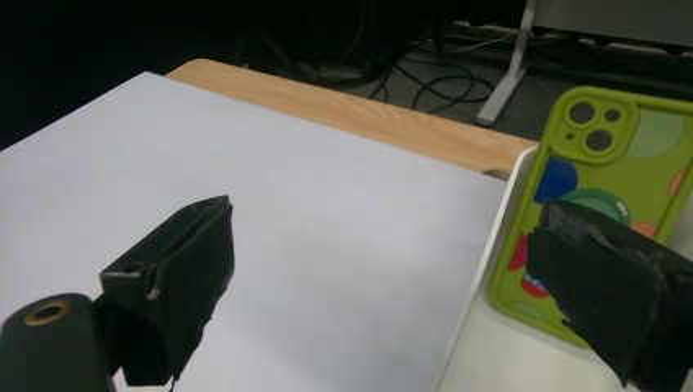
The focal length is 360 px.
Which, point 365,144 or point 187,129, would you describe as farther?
point 187,129

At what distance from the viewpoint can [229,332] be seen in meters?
0.26

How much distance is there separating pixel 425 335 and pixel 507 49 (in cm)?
188.4

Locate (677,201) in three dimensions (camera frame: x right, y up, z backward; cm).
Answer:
(17.7, -0.4, -18.8)

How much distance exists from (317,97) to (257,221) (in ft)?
0.79

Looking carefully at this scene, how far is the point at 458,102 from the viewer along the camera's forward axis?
1.53 m

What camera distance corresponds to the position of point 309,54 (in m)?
1.57

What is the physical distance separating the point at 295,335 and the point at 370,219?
0.382ft

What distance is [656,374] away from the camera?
6.2 cm

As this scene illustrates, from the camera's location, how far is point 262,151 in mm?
397

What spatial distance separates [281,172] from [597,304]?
0.32 m

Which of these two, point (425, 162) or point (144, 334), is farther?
point (425, 162)

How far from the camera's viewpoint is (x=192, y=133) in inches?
16.96

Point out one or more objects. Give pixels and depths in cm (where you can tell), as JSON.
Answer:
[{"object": "white tray", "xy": [474, 270]}, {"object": "green phone case", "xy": [621, 164], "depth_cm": 19.7}]

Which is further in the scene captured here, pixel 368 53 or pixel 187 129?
pixel 368 53

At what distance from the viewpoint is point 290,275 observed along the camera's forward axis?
285 mm

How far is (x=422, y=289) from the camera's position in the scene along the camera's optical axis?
0.871 feet

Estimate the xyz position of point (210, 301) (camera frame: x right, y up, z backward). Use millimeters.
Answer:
(-30, -24, -79)
